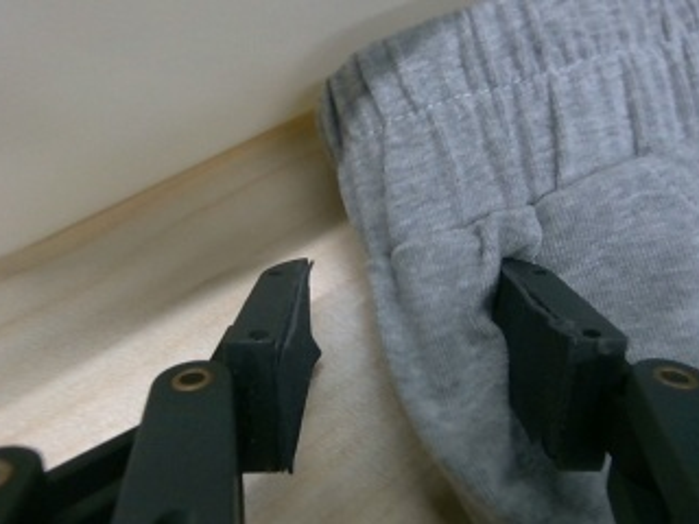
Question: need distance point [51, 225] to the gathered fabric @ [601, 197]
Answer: It's about 135 millimetres.

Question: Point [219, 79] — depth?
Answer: I'd estimate 112 millimetres.

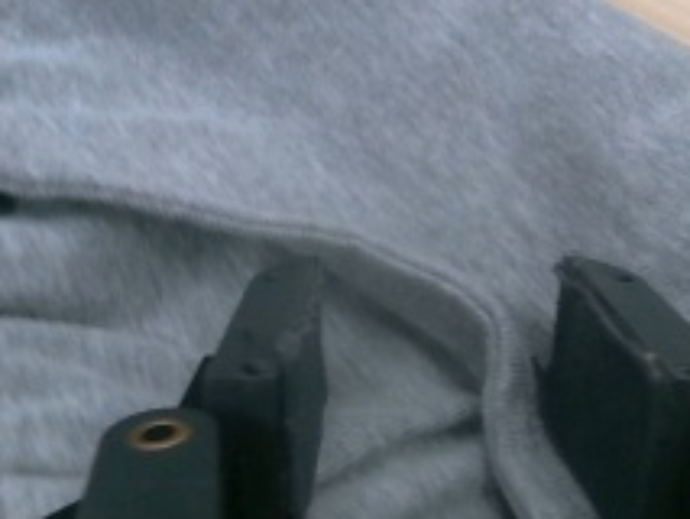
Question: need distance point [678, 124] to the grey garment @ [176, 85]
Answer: It's about 85 millimetres.

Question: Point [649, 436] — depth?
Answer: I'd estimate 71 millimetres.

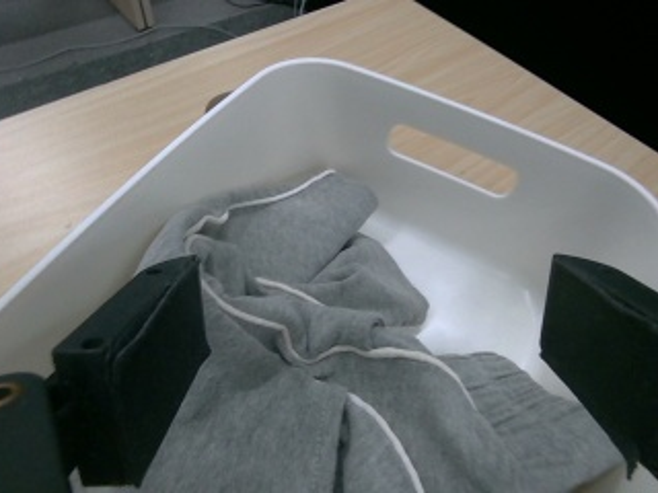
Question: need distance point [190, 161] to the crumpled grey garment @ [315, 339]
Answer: It's about 95 millimetres.

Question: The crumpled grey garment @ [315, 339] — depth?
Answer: I'd estimate 197 millimetres.

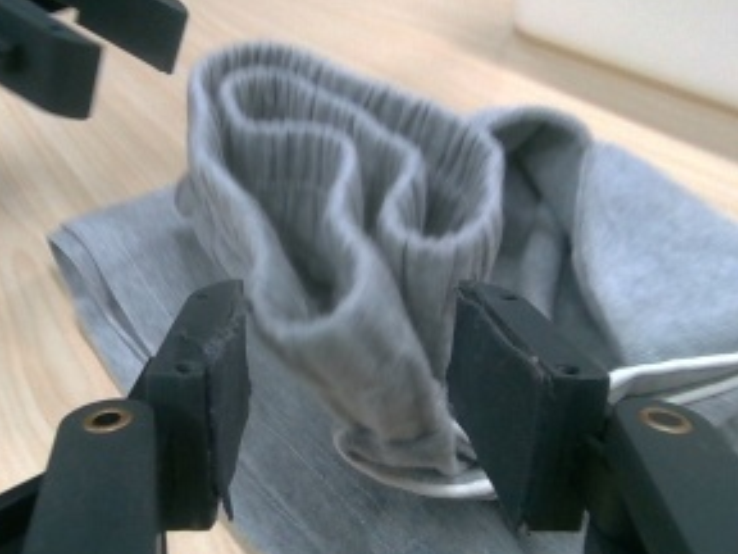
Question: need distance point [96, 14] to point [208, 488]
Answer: It's about 181 millimetres.

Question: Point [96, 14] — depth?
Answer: I'd estimate 184 millimetres.

